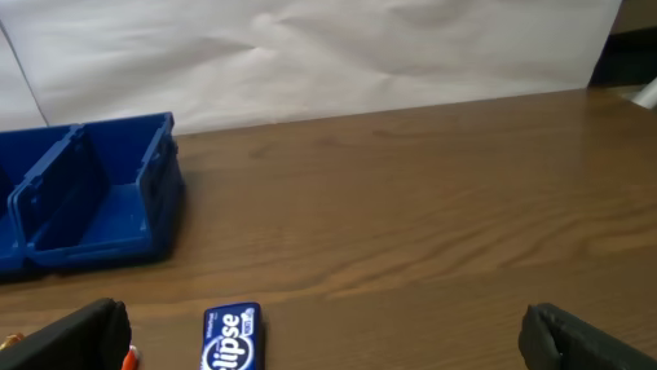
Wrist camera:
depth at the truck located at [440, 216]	no truck in this image
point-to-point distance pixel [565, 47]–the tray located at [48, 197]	0.679 metres
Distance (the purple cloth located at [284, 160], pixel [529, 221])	not visible
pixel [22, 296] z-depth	0.350 metres
